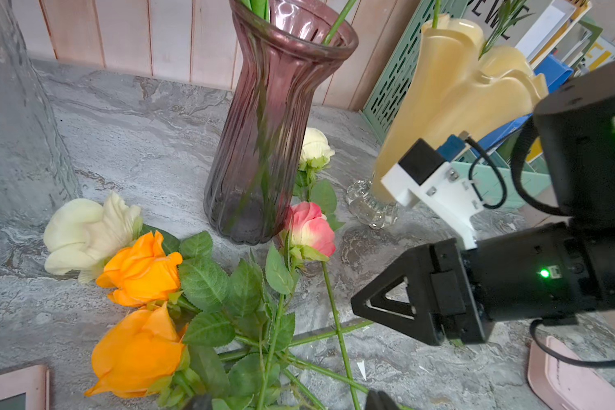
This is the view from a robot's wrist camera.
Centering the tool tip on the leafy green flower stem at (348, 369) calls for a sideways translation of 6.4 centimeters to the right.
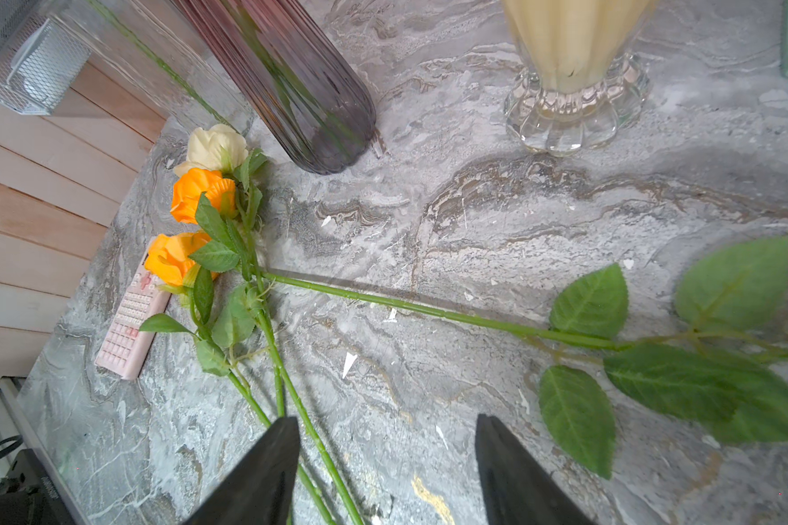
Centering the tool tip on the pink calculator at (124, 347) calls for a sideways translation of 31.4 centimeters to the left.
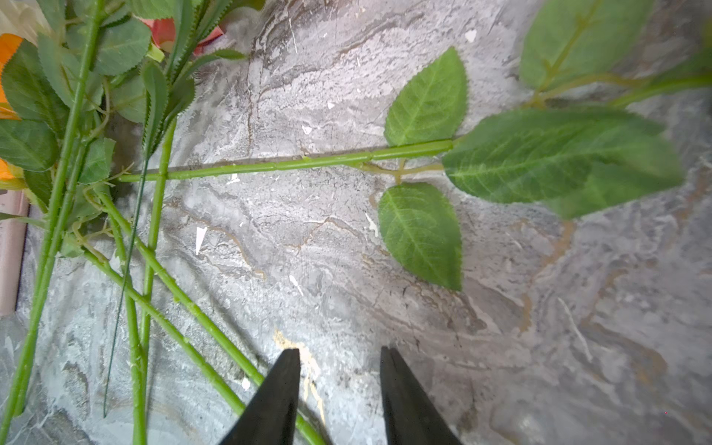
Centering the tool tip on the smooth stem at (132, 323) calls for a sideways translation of 15.1 centimeters to the left.
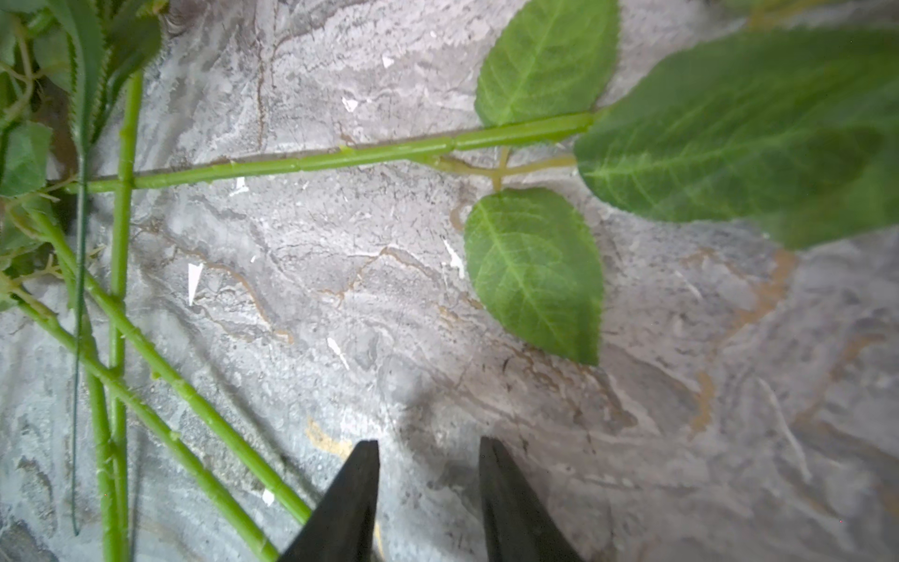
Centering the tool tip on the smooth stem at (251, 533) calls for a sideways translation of 6.6 centimeters to the left.
